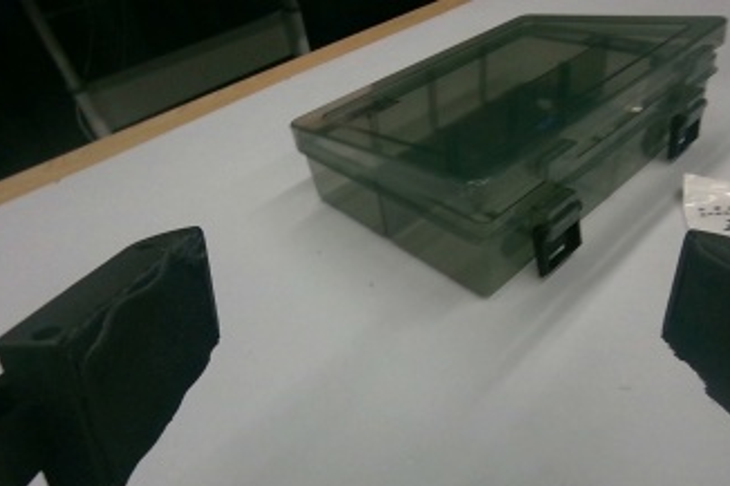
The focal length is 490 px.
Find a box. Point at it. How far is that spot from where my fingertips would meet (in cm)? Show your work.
Where the fingertips would meet: at (428, 247), depth ≈ 10.8 cm
Box: at (518, 173), depth ≈ 17.6 cm
Forward = object depth − fingertip depth = 17.6 − 10.8 = 6.8 cm
Right of the fingertips ≈ 3.5 cm
Down from the fingertips ≈ -3.0 cm
Distance = √(forward² + right² + down²) = √(6.8² + 3.5² + (-3.0)²) = 8.2 cm
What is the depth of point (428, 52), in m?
0.45
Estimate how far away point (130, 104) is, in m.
1.53
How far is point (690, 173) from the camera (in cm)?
25.8
